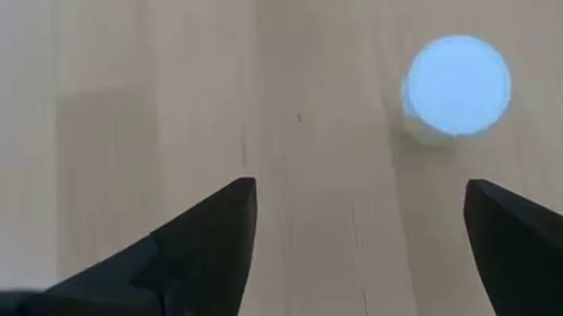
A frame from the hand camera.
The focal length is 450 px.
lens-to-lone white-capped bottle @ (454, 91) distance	10.9 cm.
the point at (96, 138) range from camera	20.0 cm.
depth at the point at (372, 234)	17.1 cm.
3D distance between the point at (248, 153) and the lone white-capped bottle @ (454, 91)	9.5 cm.
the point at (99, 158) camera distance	19.8 cm.
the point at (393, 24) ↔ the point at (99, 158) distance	13.5 cm.
